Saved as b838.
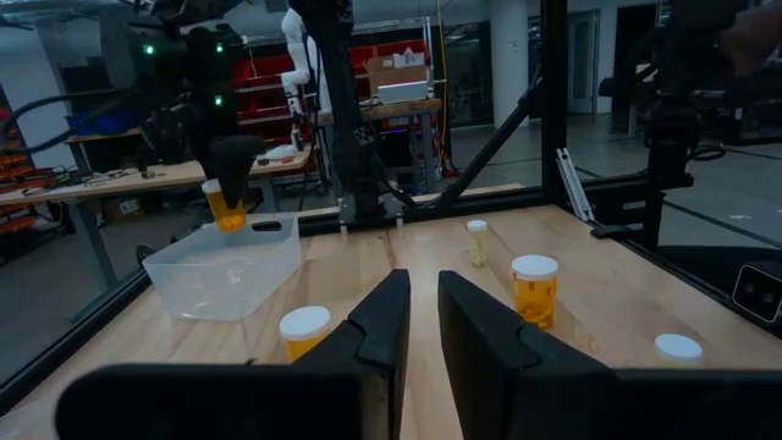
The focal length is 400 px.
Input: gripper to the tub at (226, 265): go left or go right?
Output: left
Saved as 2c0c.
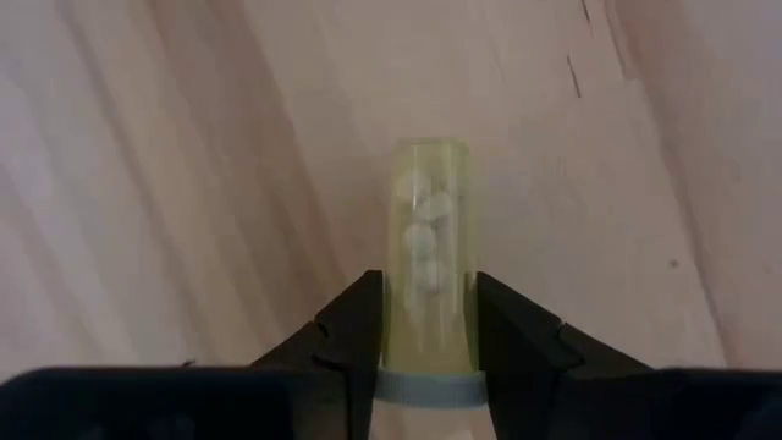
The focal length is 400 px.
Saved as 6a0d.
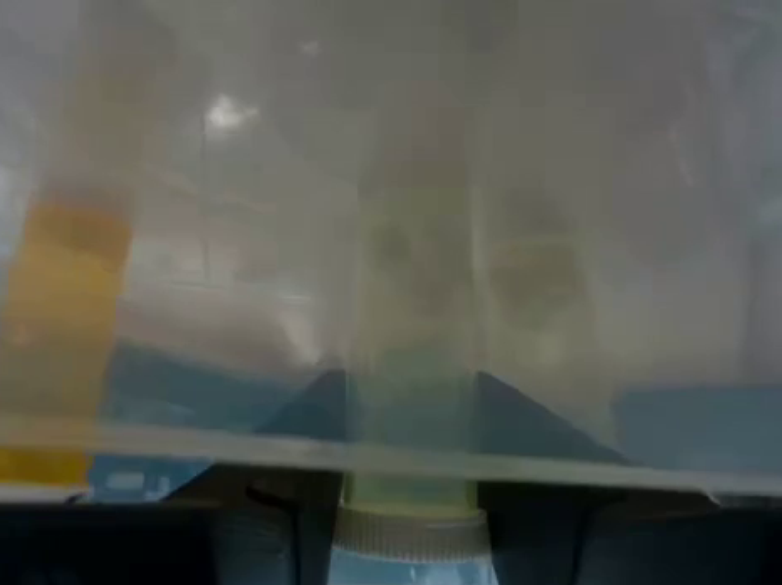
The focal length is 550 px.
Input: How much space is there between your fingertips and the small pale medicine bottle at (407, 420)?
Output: 1.4 centimetres
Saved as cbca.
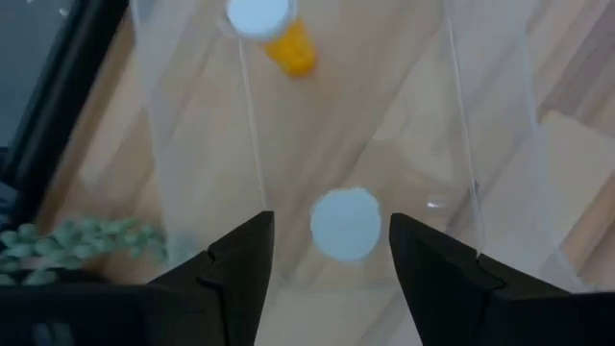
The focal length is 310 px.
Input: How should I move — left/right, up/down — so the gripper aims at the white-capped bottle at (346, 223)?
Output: right 0.3 centimetres and up 0.1 centimetres
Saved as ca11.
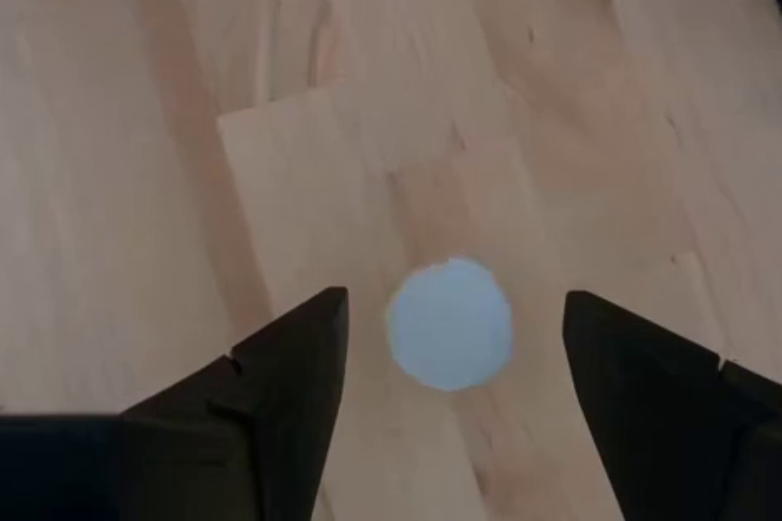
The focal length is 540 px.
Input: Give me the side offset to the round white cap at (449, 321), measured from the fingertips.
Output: left 0.3 centimetres
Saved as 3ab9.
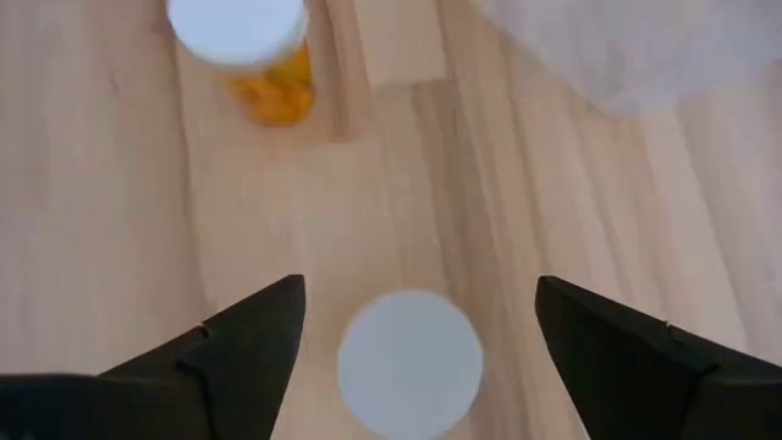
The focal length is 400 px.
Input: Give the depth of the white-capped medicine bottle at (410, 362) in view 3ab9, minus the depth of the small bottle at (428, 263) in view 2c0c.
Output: 2.7 centimetres
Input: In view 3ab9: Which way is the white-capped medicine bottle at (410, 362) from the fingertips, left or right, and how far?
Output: left 0.4 centimetres
